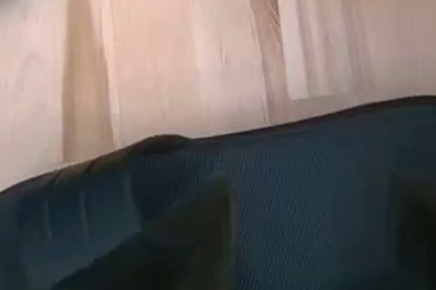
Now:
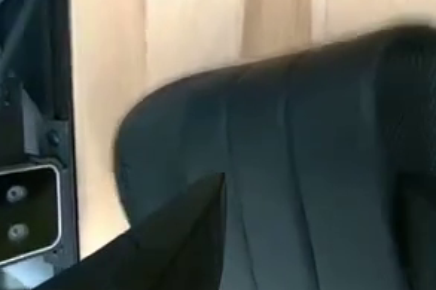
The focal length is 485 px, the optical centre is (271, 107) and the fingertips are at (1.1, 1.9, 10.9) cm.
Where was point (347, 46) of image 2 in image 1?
[122, 155]
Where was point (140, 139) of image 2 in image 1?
out of view
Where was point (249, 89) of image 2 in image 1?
[60, 190]
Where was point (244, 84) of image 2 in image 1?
[58, 186]
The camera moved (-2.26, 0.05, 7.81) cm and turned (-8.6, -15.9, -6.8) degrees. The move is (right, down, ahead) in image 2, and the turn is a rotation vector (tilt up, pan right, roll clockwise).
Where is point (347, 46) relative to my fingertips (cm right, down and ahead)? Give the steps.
Same point in image 1: (122, 155)
Lens distortion: small
Corrected for the turn = (122, 155) rotated by (8.6, 15.9, 6.8) degrees = (261, 72)
Disparity in x = 261 − 347 = -86 px
Pixels from centre = 261 − 271 = -10 px
Depth = (focal length × move right − pixels from centre × move ahead) ÷ disparity = (485 × (-2.26) − (-10) × 7.81) ÷ (-86) = (-1096.1 − (-78.1)) ÷ (-86) = -1018 ÷ (-86) = 11.8 cm
Right of the camera = (x − centre x) × depth ÷ focal length = (347 − 271) × 11.8 ÷ 485 = 1.8 cm
Down from the camera = (y − centre y) × depth ÷ focal length = (46 − 107) × 11.8 ÷ 485 = -1.5 cm
Offset = (right, down, depth) − fingertips = (1.8, -1.5, 11.8) − (1.1, 1.9, 10.9) = (0.7, -3.4, 0.9) cm
Between the fingers? no
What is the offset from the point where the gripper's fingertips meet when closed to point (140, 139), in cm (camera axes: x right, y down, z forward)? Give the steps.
Same point in image 1: out of view, so can't triangulate
Depth ≈ 17.8 cm
Right of the camera = (x − centre x) × depth ÷ focal length = (140 − 271) × 17.8 ÷ 485 = -4.8 cm
Down from the camera = (y − centre y) × depth ÷ focal length = (139 − 107) × 17.8 ÷ 485 = 1.2 cm
Offset = (right, down, depth) − fingertips = (-4.8, 1.2, 17.8) − (1.1, 1.9, 10.9) = (-5.9, -0.7, 6.9) cm
Between the fingers? no
